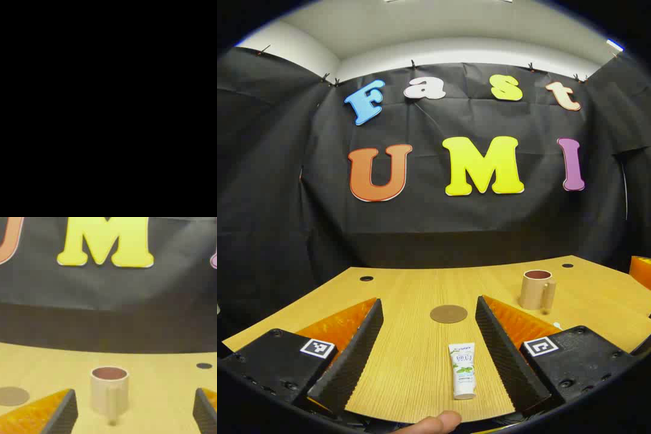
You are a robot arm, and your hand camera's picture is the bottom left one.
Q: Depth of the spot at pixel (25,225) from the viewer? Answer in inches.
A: 32.1 inches
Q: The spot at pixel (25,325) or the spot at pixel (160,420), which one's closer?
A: the spot at pixel (160,420)
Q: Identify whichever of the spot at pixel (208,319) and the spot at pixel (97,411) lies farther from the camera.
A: the spot at pixel (208,319)
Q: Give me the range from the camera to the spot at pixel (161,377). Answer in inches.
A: 23.9 inches
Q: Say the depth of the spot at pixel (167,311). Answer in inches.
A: 31.4 inches
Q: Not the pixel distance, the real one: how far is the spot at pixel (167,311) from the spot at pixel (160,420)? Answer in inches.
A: 19.1 inches
